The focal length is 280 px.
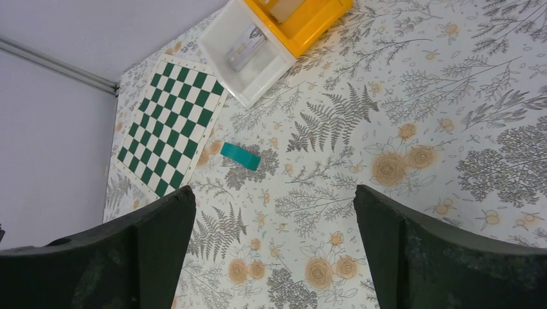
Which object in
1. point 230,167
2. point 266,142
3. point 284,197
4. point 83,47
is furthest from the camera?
point 83,47

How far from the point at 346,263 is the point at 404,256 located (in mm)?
303

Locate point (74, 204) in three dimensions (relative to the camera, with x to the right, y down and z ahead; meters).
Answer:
(-0.564, 0.131, 0.772)

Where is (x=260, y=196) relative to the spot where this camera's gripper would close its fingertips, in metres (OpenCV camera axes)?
(-0.025, 0.047, 0.321)

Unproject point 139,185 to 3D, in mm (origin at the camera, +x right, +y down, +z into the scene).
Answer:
(-335, 68, 678)

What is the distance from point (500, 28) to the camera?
1.091 ft

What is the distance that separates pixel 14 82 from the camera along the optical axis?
714 mm

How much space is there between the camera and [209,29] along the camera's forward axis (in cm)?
53.1

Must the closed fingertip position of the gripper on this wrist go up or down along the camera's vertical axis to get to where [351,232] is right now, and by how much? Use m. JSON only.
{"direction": "down", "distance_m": 0.083}

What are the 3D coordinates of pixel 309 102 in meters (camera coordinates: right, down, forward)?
(0.056, -0.092, 0.460)

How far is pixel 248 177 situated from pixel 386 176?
234mm

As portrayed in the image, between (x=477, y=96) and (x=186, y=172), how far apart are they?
0.51m

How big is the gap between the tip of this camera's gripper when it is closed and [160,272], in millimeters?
67

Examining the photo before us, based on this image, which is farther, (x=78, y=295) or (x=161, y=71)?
(x=161, y=71)

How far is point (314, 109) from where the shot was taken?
1.482 ft

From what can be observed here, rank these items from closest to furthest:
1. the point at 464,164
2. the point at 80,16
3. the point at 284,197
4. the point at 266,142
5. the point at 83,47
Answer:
the point at 464,164 → the point at 284,197 → the point at 266,142 → the point at 80,16 → the point at 83,47

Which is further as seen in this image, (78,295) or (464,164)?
(464,164)

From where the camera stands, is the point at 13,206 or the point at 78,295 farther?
the point at 13,206

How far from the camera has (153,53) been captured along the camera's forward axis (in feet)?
2.60

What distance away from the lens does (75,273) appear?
0.06 metres

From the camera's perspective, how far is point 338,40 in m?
0.46

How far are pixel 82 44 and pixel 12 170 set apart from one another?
0.36 meters

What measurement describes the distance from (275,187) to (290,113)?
0.417 ft

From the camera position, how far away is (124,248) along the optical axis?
3.19 inches

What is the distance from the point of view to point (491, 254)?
0.183 feet

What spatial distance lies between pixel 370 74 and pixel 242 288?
1.270 feet

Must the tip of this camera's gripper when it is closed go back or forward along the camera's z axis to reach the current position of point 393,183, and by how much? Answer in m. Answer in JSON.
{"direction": "forward", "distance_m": 0.211}
